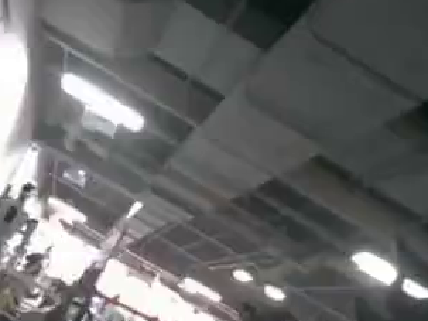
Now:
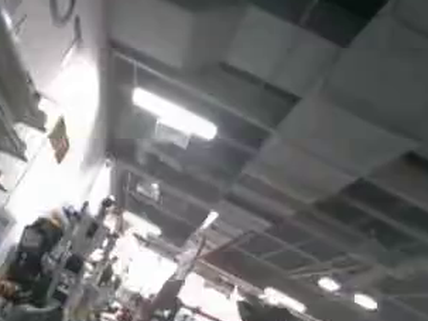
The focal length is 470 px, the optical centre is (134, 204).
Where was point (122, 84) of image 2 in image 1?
[51, 67]
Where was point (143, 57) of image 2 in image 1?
[74, 42]
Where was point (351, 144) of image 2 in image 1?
[267, 145]
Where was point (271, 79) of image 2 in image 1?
[198, 76]
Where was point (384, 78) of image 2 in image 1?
[299, 85]
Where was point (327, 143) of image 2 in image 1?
[245, 142]
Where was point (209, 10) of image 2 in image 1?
[141, 2]
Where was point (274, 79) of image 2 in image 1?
[201, 77]
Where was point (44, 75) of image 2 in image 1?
out of view
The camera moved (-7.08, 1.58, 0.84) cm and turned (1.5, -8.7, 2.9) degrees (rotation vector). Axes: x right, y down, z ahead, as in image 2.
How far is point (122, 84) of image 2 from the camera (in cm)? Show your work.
Match in image 1: (51, 67)
Lens distortion: small
Corrected for the turn = (51, 67) rotated by (-1.5, 8.7, -2.9) degrees = (117, 85)
Disparity in x = 117 - 122 = -5 px, too small to triangulate
Depth ≈ 741.8 cm
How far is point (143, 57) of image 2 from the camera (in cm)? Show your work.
Match in image 1: (74, 42)
Lens distortion: small
Corrected for the turn = (74, 42) rotated by (-1.5, 8.7, -2.9) degrees = (138, 58)
Disparity in x = 138 - 143 = -5 px, too small to triangulate
Depth ≈ 614.0 cm
